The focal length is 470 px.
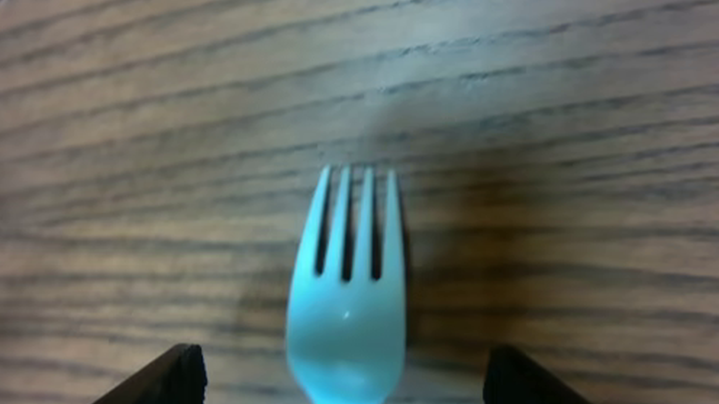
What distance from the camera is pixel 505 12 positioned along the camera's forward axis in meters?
0.099

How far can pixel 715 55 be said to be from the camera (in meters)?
0.095

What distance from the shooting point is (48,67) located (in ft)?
0.370

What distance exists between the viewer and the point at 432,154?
0.103 metres

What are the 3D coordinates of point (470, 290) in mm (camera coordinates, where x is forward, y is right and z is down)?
(105, 24, 20)

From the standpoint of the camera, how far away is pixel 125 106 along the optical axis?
11.1 cm

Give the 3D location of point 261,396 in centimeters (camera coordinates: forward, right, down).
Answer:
(11.4, -2.4, 4.8)

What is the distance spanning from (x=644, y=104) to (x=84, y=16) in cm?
12.8

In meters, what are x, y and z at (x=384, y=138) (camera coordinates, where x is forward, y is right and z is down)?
(0.104, 0.005, -0.014)

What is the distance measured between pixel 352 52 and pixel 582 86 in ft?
0.158

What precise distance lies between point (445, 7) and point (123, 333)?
0.361ft

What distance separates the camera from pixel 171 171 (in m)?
0.111

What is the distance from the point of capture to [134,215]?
0.373ft

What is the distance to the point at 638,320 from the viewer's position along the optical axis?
0.101 m

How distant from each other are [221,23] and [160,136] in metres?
0.030

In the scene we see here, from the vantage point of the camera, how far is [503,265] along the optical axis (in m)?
0.104

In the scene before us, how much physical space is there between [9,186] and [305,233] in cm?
8.1

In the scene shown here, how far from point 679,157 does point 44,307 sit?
154 millimetres
